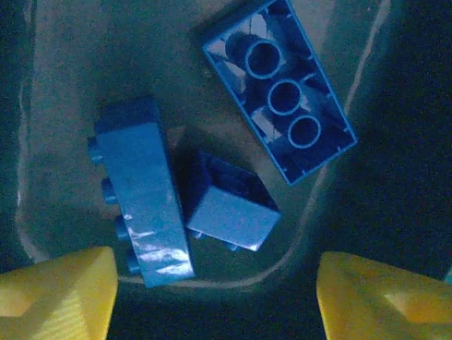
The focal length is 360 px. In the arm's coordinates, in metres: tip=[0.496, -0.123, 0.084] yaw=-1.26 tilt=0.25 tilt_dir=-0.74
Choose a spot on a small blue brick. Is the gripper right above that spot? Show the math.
Small blue brick: at (128, 143)
Going straight down, the gripper lands at: (194, 198)
Offset right in the image ~ -0.021 m
Offset up in the image ~ 0.023 m
Image right, in the arm's axes = (cos(yaw), sin(yaw)) = (cos(-1.26), sin(-1.26)) = (0.306, -0.952)
Image up, in the arm's axes = (-sin(yaw), cos(yaw)) = (0.952, 0.306)
Move = offset right * image right + offset up * image up = -0.021 * (0.306, -0.952) + 0.023 * (0.952, 0.306) = (0.015, 0.027) m
Target = tip + move = (0.496, -0.123) + (0.015, 0.027) = (0.511, -0.096) m
Length of the move = sqrt(0.015**2 + 0.027**2) = 0.031 m
Lined up (within 0.02 m)? 0.031 >= 0.02, so no
